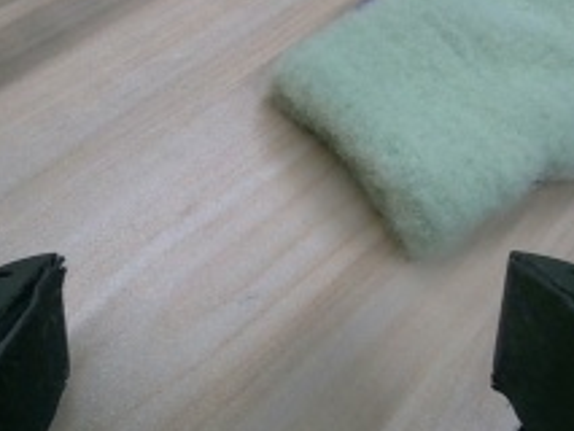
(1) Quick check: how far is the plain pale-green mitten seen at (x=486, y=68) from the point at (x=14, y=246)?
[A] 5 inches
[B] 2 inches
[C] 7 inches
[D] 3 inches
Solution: [A] 5 inches
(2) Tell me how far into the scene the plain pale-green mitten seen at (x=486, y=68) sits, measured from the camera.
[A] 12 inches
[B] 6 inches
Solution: [B] 6 inches
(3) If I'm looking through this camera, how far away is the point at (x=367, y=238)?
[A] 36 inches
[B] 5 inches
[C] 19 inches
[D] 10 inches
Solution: [B] 5 inches
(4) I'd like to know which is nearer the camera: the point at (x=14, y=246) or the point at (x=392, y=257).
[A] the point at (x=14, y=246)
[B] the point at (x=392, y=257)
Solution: [A] the point at (x=14, y=246)
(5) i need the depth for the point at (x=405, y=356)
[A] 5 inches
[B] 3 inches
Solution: [A] 5 inches
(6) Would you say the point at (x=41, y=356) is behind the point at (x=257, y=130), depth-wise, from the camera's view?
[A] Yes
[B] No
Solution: [B] No
